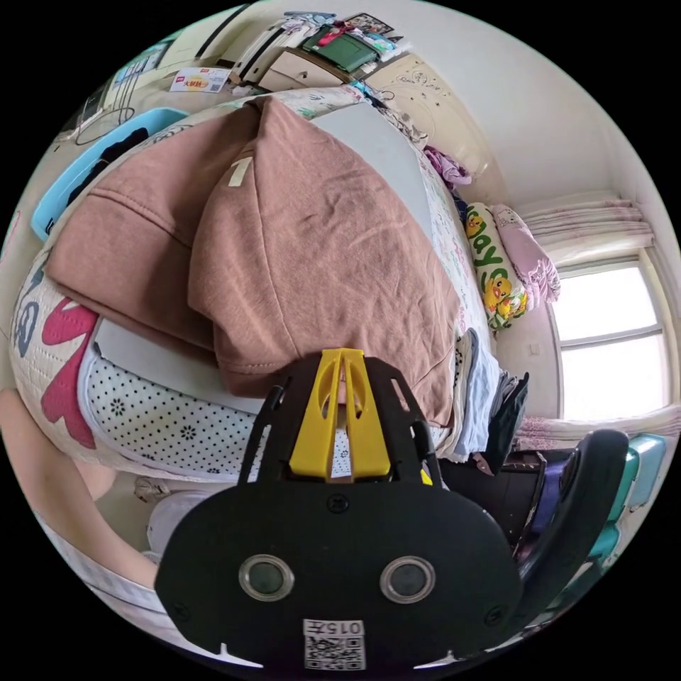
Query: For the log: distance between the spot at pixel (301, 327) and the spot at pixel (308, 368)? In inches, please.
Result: 2.4 in.
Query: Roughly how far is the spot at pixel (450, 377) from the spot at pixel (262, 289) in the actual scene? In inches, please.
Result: 13.9 in.
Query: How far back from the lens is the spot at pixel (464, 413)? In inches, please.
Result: 19.1 in.
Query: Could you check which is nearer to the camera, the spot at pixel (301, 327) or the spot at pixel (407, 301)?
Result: The spot at pixel (301, 327).
